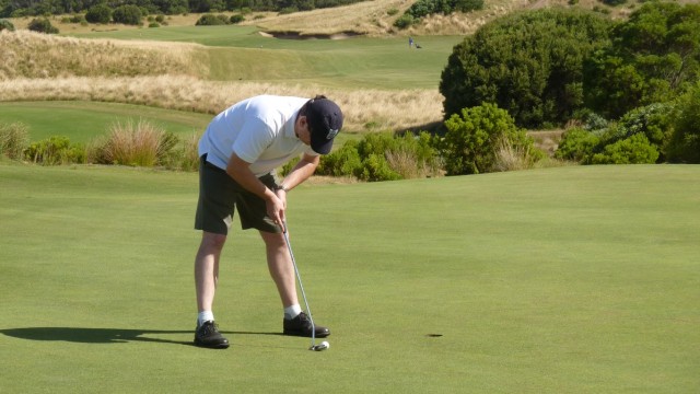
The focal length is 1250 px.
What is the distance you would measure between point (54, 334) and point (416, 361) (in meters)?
2.27

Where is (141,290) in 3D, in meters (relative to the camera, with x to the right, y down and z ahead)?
(-1.56, 0.70, 9.35)

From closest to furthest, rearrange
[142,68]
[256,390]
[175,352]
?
[256,390] < [175,352] < [142,68]

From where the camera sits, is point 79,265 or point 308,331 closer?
point 308,331

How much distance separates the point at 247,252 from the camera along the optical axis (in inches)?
452

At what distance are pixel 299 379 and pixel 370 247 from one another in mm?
5413

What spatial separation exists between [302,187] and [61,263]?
942 cm

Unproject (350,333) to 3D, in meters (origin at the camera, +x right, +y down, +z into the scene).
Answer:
(0.00, 0.82, 7.54)

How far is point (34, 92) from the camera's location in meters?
51.3

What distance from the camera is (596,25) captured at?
4744 cm

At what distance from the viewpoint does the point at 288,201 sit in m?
15.6

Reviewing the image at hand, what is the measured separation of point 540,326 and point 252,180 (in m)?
1.98

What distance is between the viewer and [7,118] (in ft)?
126

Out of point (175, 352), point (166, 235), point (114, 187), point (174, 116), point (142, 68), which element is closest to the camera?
point (175, 352)

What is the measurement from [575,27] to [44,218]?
36.0 m

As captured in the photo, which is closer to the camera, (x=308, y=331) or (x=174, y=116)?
(x=308, y=331)

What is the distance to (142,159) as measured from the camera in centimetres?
2452

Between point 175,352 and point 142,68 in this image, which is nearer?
point 175,352

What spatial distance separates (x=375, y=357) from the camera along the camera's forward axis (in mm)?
6703

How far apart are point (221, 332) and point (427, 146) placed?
1740cm

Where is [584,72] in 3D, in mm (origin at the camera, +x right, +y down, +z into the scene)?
(7175, -3796, 38094)

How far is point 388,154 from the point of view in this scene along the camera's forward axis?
943 inches

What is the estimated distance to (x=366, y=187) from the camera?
1725 centimetres
